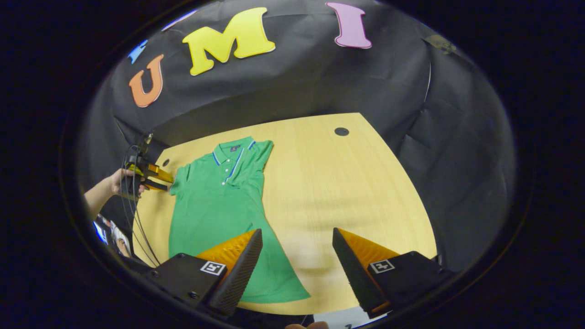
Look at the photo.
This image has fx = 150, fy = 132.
Give the 3D distance separating the wooden table at x=347, y=191 and the green polo shirt at x=219, y=205. (Unit: cm)
about 34 centimetres
Which is more close to camera, pixel x=230, y=89 or pixel x=323, y=205?
pixel x=323, y=205
Work out how far the green polo shirt at x=219, y=205 is from the camera's viewpoint. (Unit: cm)
about 35 centimetres
